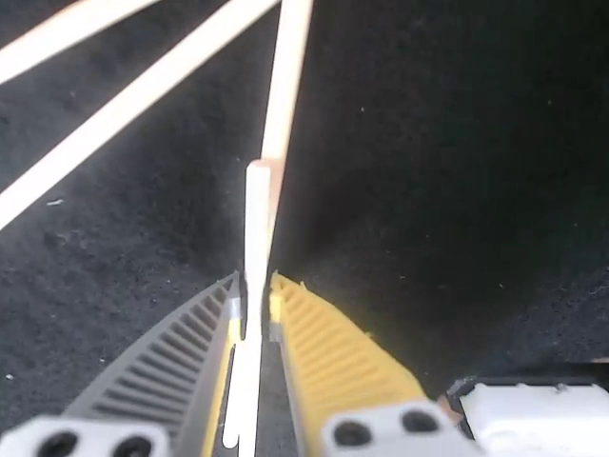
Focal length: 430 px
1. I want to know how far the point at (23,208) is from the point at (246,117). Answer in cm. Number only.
6.6
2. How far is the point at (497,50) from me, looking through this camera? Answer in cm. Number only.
10.6
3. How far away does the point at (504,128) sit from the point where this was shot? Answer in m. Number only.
0.114
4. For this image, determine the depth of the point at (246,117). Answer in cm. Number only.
11.0
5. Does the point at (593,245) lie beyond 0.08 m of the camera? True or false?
True.
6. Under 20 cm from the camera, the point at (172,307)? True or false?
True.
